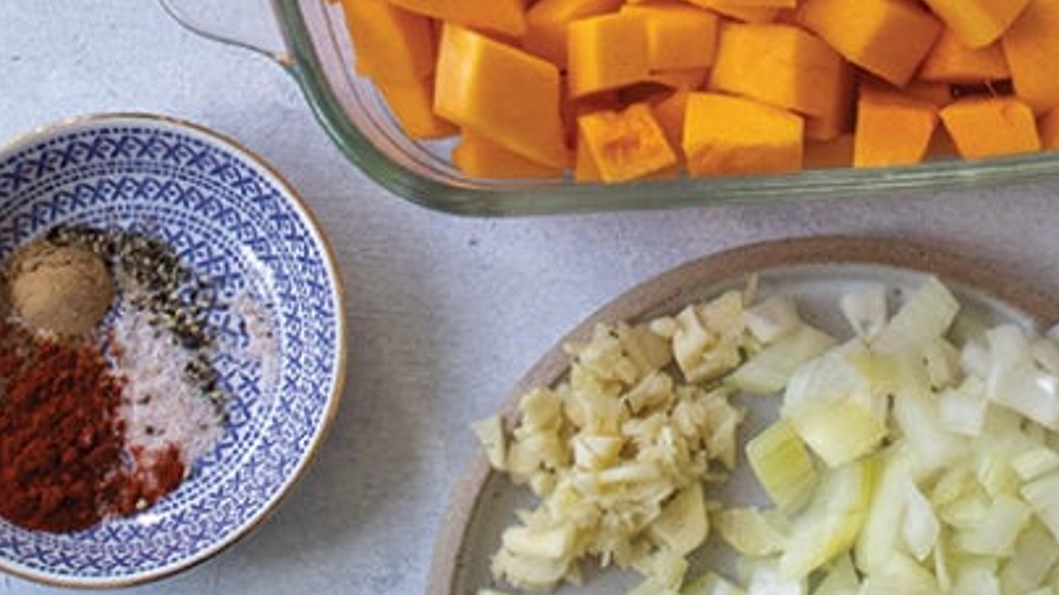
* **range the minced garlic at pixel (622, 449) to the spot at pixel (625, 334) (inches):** 1
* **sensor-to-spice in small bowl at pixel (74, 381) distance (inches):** 32
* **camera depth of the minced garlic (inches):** 31
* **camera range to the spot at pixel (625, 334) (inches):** 32
